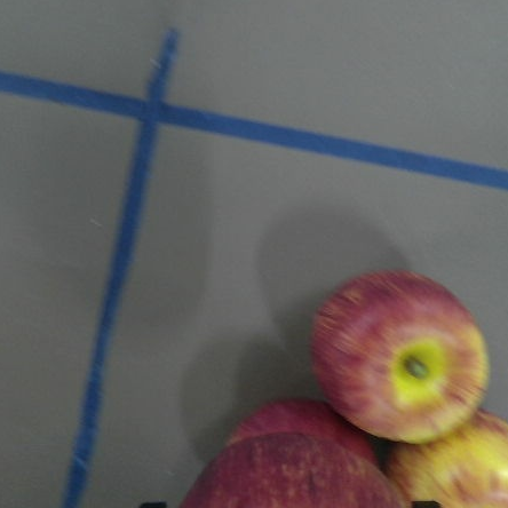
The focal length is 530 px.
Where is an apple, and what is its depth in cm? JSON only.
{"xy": [402, 362], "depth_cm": 21.0}
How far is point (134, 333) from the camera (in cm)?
26.1
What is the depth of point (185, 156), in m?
0.257
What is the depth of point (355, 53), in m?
0.259
